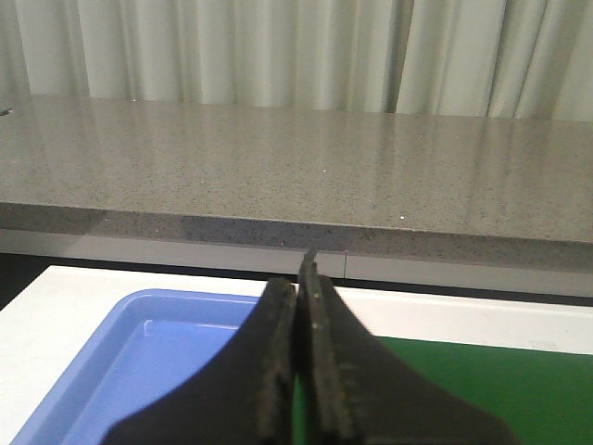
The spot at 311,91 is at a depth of 113 cm.
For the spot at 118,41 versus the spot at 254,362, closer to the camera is the spot at 254,362.
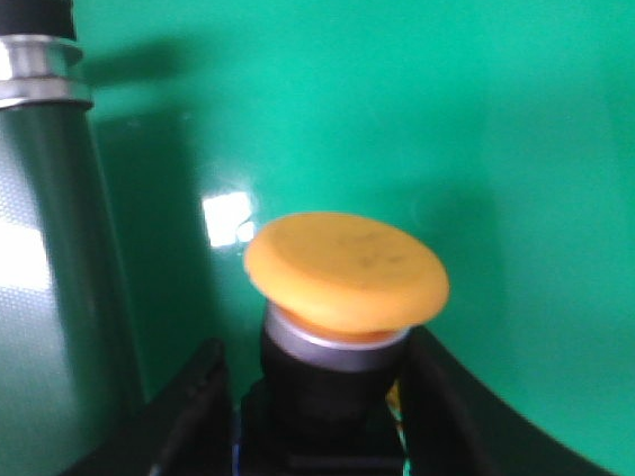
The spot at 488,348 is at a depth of 19 cm.
